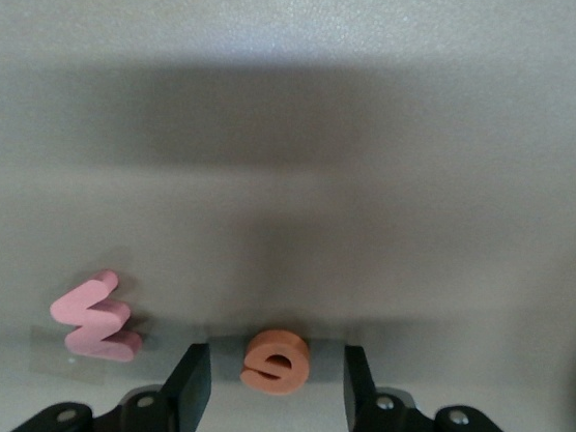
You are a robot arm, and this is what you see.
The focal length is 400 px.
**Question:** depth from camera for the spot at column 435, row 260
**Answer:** ~14.0 cm

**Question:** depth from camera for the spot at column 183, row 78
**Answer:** ~12.4 cm

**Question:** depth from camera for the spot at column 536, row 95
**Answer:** ~11.9 cm

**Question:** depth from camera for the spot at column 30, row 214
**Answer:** ~14.2 cm

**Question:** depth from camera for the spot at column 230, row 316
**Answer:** ~15.3 cm

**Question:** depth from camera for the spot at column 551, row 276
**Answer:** ~13.9 cm

